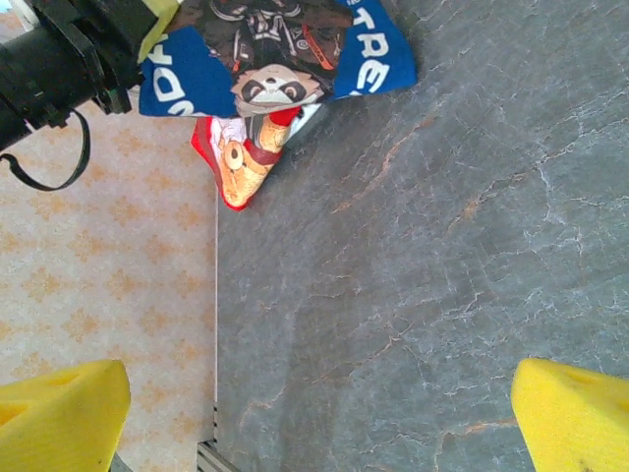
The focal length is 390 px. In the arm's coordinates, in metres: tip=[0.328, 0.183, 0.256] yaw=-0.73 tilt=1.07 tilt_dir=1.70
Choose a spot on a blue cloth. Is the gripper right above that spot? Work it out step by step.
Blue cloth: pixel (189, 83)
Where the gripper would land: right of the picture
Error right in the picture ≈ -0.234 m
Error up in the picture ≈ 0.200 m
Picture right, in the arm's axes = (cos(yaw), sin(yaw)) = (cos(-0.73), sin(-0.73)) = (0.745, -0.667)
Picture up, in the arm's axes = (-sin(yaw), cos(yaw)) = (0.667, 0.745)
Move = error right × picture right + error up × picture up = -0.234 × (0.745, -0.667) + 0.200 × (0.667, 0.745) = (-0.041, 0.305) m
New position = tip + move = (0.328, 0.183) + (-0.041, 0.305) = (0.287, 0.488) m
Length of the move = √((-0.041)² + 0.305²) = 0.308 m
Lined up (within 0.02 m)? 0.308 ≥ 0.02, so no
